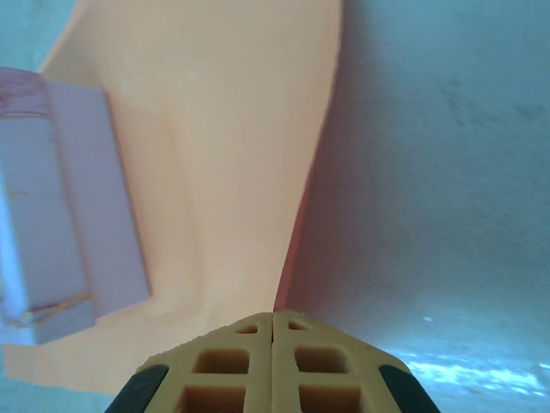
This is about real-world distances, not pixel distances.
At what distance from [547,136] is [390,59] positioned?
5.3 centimetres

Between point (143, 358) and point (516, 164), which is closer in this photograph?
point (516, 164)

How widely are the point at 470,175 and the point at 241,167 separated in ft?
0.320

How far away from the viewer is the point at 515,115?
0.098m

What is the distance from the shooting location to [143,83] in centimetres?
20.5

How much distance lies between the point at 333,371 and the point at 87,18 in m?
0.273

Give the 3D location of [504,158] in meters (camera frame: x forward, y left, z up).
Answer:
(0.101, -0.069, 0.014)

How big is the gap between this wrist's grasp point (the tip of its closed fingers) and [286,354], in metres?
0.026

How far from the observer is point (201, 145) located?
179mm

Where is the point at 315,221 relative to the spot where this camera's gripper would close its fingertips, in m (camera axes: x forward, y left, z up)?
(0.049, -0.017, 0.027)

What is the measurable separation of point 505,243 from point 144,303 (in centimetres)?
21.0

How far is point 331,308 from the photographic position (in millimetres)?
143

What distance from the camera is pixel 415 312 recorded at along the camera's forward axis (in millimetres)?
122

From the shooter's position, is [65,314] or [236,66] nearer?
[236,66]

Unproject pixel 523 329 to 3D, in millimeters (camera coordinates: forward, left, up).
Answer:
(103, -77, -38)

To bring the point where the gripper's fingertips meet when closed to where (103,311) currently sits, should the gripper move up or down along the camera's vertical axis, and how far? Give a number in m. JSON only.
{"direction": "down", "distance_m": 0.028}

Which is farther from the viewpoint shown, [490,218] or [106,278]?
[106,278]

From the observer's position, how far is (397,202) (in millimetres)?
121

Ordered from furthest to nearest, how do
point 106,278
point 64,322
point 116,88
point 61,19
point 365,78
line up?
point 61,19, point 116,88, point 106,278, point 64,322, point 365,78

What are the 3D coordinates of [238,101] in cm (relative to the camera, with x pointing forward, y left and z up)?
(16.1, 1.6, 4.9)

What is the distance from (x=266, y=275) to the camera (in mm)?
162

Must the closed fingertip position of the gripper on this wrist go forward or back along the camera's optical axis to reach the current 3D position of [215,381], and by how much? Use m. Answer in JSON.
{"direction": "back", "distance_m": 0.034}

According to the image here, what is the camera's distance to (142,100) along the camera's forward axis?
20.7cm

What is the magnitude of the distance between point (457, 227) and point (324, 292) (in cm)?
5.9

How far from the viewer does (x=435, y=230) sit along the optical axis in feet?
0.376

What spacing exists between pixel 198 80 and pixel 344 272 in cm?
12.0

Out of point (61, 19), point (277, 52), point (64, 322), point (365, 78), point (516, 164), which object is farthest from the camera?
point (61, 19)
